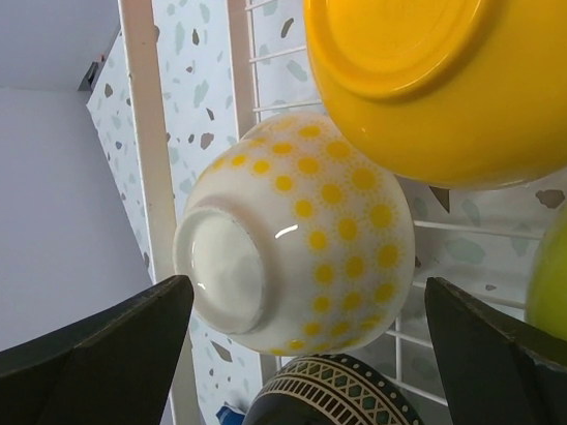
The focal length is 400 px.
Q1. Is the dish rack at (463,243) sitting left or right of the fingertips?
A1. Right.

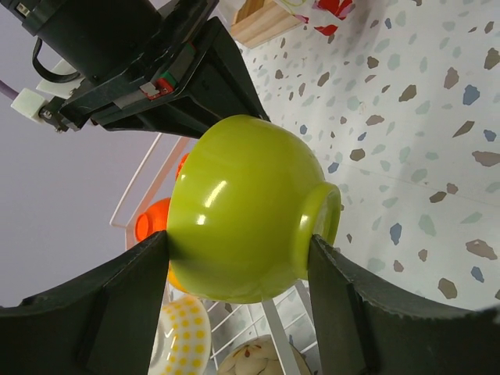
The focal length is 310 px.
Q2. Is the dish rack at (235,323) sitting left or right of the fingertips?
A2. Left.

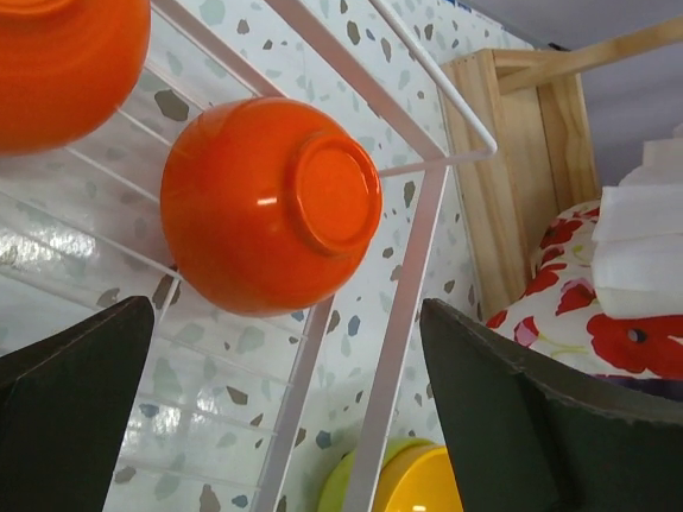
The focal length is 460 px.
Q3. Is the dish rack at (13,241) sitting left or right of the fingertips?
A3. Left.

